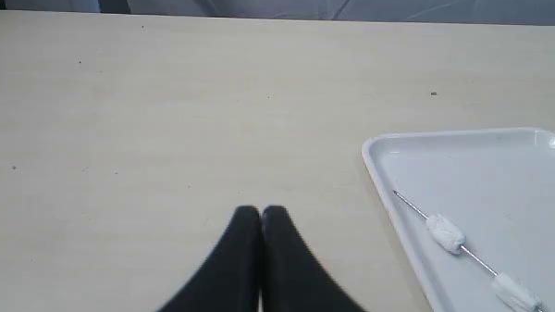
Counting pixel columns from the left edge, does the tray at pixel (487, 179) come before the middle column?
no
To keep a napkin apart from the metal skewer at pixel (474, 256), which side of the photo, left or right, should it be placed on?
left
